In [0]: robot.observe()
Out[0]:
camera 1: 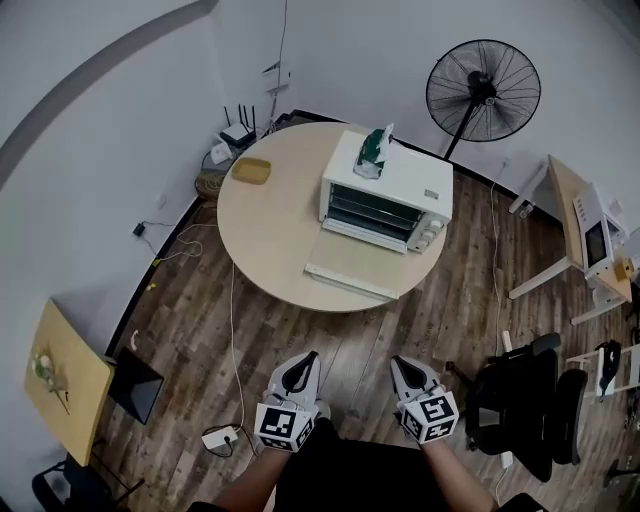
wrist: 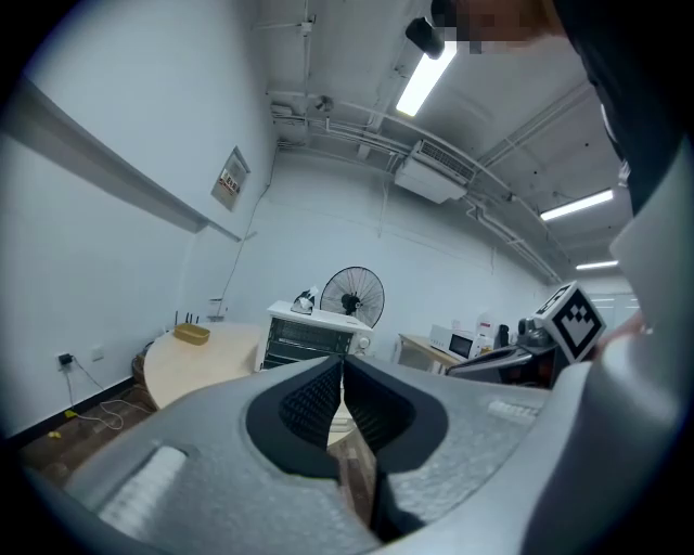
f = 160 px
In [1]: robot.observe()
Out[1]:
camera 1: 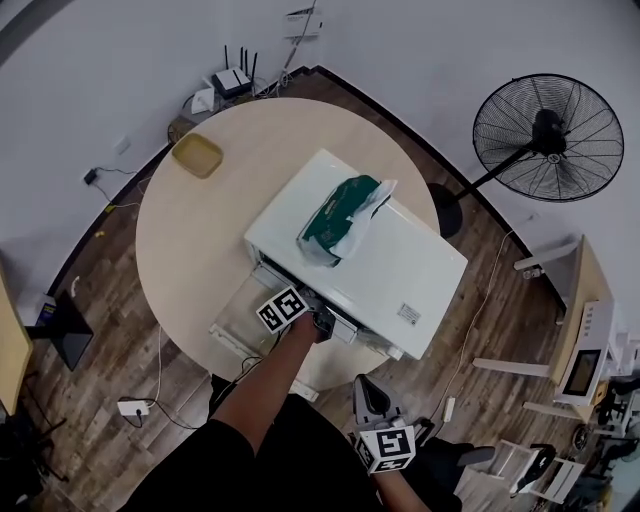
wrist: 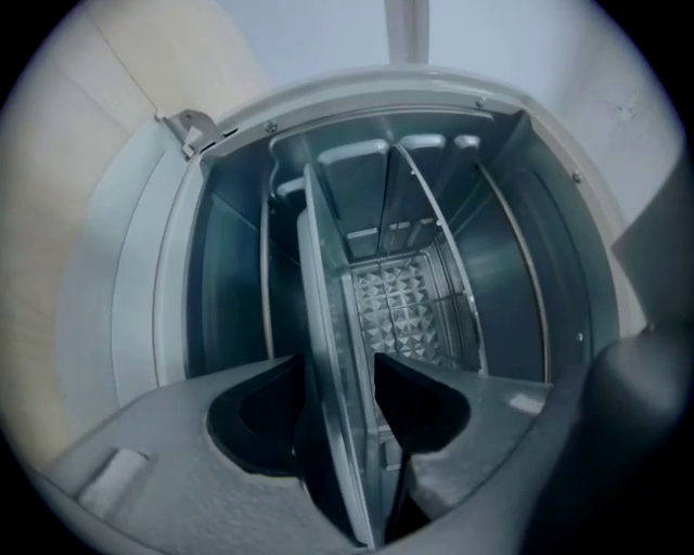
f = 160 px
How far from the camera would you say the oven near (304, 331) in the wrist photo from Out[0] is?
0.81 m

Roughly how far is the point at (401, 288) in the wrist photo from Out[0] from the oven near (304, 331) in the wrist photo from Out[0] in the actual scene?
1.83 m

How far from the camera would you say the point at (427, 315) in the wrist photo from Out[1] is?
0.25 m

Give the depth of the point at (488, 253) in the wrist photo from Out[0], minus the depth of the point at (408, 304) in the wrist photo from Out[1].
2.46 m

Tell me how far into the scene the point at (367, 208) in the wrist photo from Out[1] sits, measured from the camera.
0.14 m

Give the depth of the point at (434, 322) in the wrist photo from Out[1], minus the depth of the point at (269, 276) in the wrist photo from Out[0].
-1.74 m

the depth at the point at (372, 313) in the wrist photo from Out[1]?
0.26 m

